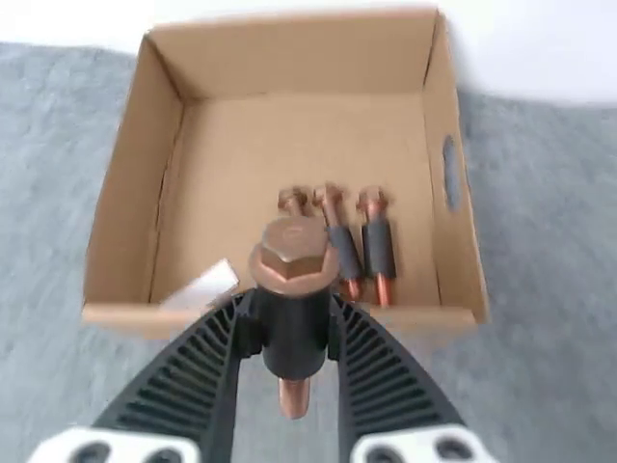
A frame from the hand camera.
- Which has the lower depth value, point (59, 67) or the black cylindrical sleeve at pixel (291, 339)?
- the black cylindrical sleeve at pixel (291, 339)
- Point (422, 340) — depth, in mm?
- 249 mm
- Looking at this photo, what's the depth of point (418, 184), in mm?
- 301 mm
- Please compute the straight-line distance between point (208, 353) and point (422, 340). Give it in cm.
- 17.4 cm
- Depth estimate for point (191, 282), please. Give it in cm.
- 28.4 cm
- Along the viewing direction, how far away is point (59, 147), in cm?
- 34.3 cm
